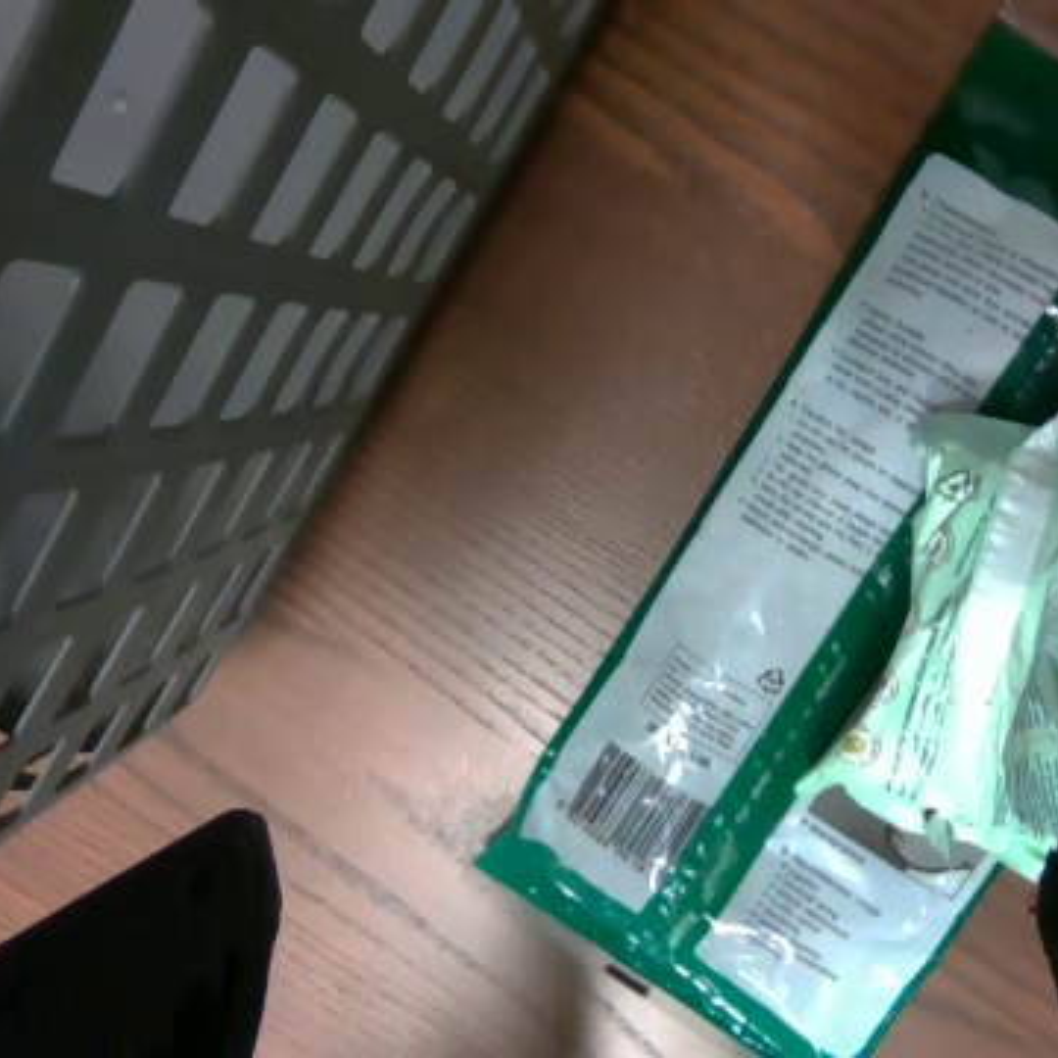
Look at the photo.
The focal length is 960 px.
Give your best guess for how wide the barcode located at (639, 818) is. Answer in centimeters. No need to be exact. Answer: The barcode located at (639, 818) measures 4 centimetres across.
What's the spatial distance between the barcode located at (639, 818) and the pale green packet located at (953, 759)? Answer in centimeters. No need to be exact. Answer: The direct distance between the barcode located at (639, 818) and the pale green packet located at (953, 759) works out to 10 centimetres.
